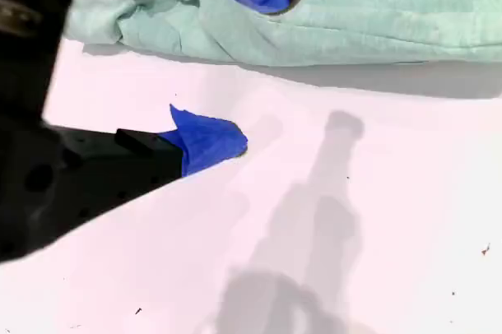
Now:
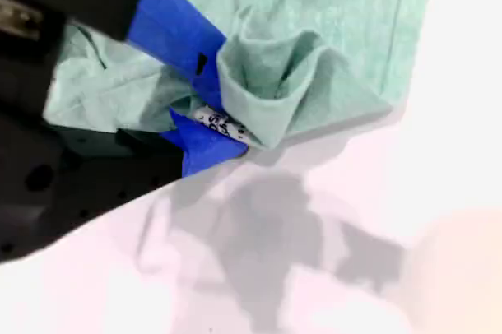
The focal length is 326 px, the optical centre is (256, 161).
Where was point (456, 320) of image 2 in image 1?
out of view
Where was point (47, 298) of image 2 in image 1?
[118, 247]
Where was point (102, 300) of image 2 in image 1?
[194, 238]
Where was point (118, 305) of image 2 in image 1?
[215, 239]
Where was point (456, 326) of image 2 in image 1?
out of view
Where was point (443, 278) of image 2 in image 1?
out of view
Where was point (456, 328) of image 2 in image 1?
out of view
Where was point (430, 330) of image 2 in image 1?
out of view
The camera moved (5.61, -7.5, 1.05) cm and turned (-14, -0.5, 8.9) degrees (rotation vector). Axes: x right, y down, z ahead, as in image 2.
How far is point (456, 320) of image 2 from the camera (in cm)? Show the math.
Same point in image 1: out of view, so can't triangulate
Depth ≈ 8.3 cm
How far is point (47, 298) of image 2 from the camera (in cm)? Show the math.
Same point in image 1: (118, 247)
Lens distortion: small
Corrected for the turn = (118, 247) rotated by (14, 0.5, -8.9) degrees = (135, 185)
Disparity in y = 185 - 298 = -113 px
Pixels from centre = 185 - 161 = 24 px
Depth = (focal length × move down - pixels from centre × move ahead) / disparity = (326 × (-7.5) - 24 × 1.05) / (-113) = (-2445 - 25.2) / (-113) = -2470.2 / (-113) = 21.9 cm
